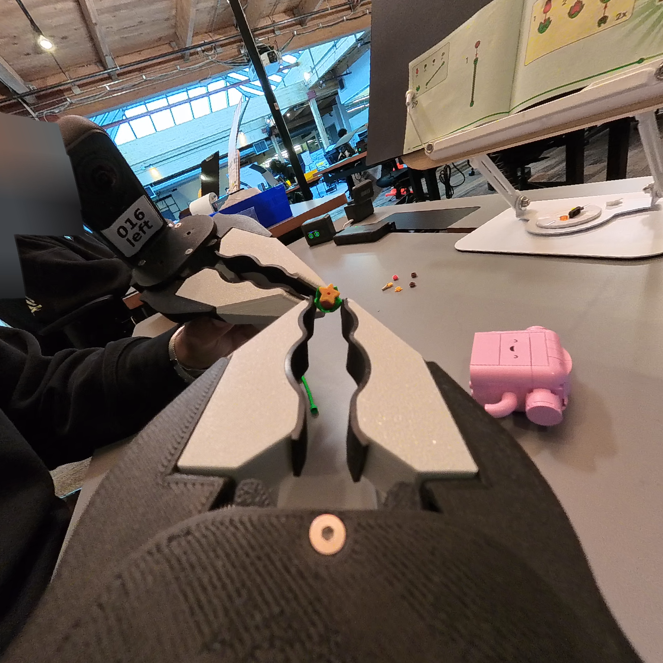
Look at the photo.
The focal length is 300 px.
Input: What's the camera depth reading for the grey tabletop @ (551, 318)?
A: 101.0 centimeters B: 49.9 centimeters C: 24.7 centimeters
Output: C
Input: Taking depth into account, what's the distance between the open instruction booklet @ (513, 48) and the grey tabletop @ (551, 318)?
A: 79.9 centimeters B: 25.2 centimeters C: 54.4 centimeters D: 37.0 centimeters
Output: B
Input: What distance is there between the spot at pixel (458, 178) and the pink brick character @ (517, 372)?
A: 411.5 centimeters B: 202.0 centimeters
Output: A
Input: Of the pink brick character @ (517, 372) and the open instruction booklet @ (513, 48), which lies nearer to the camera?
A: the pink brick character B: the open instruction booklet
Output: A
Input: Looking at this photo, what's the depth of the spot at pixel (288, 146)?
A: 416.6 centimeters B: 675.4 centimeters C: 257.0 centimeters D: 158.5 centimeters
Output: D
